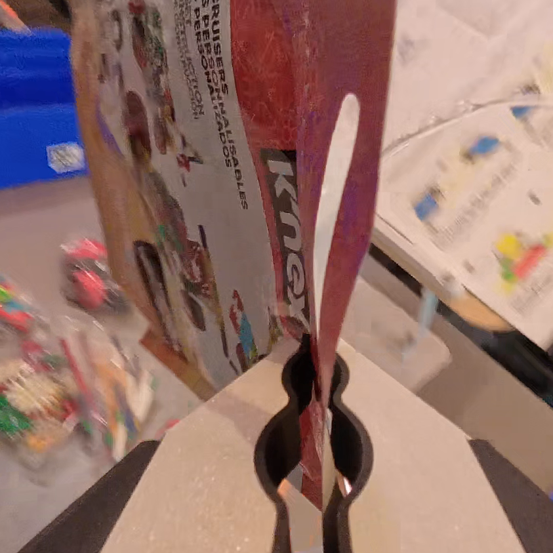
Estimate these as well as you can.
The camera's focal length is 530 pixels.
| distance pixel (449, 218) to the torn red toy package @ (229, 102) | 0.417 meters |
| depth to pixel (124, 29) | 0.197 meters |
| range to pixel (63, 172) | 0.796 meters |
